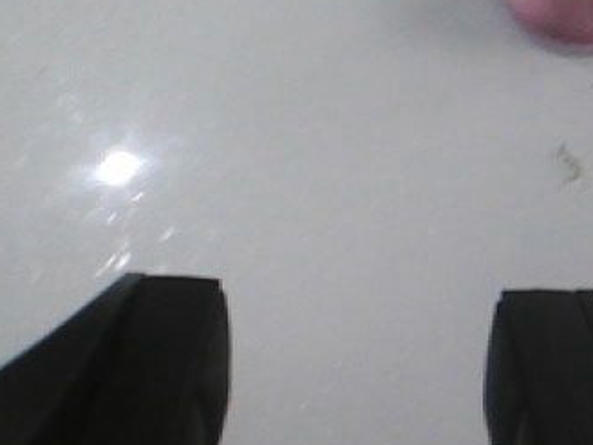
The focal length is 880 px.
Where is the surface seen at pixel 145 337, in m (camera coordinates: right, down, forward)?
(-0.017, 0.013, 0.105)

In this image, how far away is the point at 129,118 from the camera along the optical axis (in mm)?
415

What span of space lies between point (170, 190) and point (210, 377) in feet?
0.980

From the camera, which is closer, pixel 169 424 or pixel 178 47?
pixel 169 424

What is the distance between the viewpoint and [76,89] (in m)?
0.426

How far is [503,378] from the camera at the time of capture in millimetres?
106

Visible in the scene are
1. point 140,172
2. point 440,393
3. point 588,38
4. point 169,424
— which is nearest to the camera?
point 169,424

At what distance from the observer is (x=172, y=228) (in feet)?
1.292

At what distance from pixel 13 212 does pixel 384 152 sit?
0.168 metres

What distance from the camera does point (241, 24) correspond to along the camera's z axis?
1.375 feet

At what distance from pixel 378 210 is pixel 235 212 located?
2.46 inches

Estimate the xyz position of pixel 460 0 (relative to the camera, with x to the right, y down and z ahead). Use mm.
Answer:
(76, -103, 400)

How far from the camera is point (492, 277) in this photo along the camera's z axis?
0.359 m

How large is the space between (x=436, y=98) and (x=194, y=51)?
11.8 cm

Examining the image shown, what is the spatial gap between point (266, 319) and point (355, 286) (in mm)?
39

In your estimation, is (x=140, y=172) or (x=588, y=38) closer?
(x=588, y=38)

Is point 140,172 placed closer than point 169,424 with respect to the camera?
No

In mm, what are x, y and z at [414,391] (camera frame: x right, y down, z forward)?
(46, 66, 352)

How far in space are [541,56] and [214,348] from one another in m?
0.312

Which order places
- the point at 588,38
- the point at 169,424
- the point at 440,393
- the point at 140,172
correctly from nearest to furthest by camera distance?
the point at 169,424 → the point at 440,393 → the point at 588,38 → the point at 140,172

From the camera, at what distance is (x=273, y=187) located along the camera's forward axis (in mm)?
390

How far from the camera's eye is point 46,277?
39.8 cm

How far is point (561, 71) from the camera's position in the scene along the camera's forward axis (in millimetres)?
379
